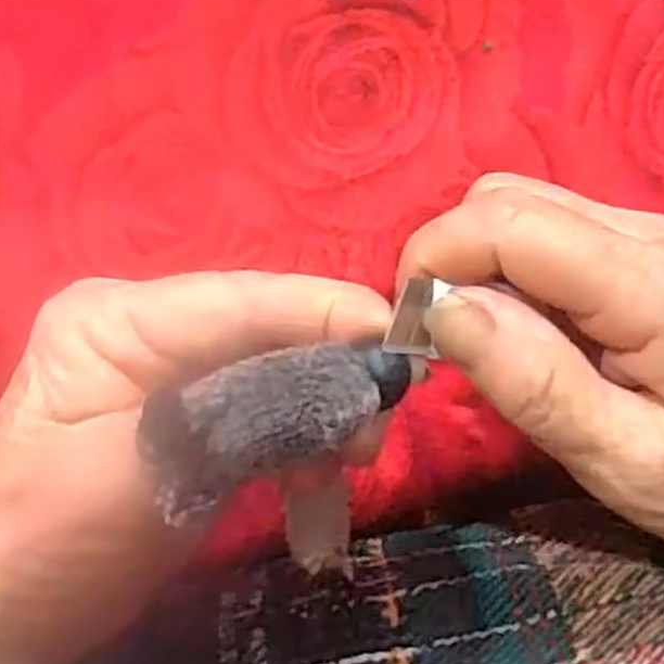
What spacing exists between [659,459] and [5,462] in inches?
5.24

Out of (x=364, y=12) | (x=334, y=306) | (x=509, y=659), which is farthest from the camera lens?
(x=364, y=12)

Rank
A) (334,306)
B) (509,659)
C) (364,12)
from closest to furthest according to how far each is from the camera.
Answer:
(334,306), (509,659), (364,12)

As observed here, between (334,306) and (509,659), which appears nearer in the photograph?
(334,306)

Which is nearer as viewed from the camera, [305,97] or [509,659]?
[509,659]

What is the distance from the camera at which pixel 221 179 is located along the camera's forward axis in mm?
255

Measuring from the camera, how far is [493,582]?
230 millimetres

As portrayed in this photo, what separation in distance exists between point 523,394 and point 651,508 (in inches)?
1.43

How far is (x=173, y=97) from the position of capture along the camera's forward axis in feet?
0.824

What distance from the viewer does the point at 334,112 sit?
0.826 feet

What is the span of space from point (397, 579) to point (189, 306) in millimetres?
100

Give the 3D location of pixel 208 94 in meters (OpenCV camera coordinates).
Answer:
(-0.037, -0.073, 0.251)

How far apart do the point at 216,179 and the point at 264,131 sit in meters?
0.021

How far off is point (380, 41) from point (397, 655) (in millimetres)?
173

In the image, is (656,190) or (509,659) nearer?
(509,659)

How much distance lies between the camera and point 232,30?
0.811ft

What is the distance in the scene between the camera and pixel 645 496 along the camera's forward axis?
6.63 inches

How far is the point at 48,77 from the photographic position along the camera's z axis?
9.82 inches

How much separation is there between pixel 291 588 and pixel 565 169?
0.479 feet

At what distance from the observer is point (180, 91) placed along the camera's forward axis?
25.1 centimetres

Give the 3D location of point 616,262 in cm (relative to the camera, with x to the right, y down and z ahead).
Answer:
(5.9, -1.4, 16.4)

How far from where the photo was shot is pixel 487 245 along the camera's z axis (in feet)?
0.576

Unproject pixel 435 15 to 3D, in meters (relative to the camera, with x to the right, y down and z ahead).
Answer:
(0.032, -0.099, 0.245)
